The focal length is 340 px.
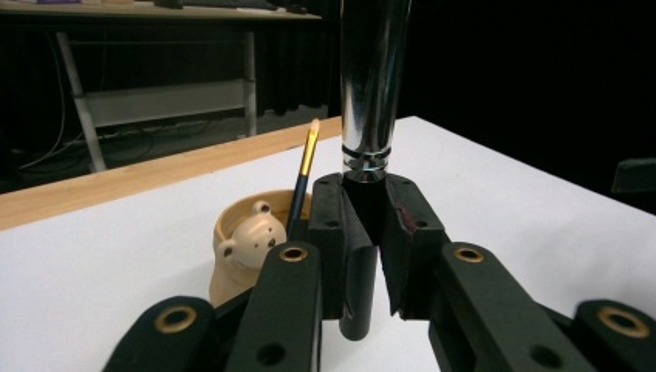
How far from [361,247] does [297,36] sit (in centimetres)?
229.1

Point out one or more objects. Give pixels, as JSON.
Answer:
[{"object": "makeup brush", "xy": [372, 117]}]

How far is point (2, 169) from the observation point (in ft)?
4.04

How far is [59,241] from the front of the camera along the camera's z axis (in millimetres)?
278

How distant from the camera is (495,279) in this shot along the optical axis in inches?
2.37

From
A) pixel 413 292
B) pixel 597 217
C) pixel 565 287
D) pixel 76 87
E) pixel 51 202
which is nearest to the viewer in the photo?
pixel 413 292

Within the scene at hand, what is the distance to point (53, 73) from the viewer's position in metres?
1.39

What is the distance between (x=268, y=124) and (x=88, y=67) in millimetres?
1071

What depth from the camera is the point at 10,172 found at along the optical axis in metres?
1.25

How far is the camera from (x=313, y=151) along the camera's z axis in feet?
0.79

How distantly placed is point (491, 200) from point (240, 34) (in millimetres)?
1566

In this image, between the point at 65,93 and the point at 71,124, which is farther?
the point at 71,124

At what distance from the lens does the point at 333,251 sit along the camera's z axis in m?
0.08

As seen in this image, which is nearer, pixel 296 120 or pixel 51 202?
pixel 51 202

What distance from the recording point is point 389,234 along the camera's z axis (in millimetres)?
90

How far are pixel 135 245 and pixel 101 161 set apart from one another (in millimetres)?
1434

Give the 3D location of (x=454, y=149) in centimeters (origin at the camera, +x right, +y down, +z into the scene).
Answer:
(19.4, -5.8, 52.0)

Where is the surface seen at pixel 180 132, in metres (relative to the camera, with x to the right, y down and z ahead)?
(-0.904, -0.330, 2.038)
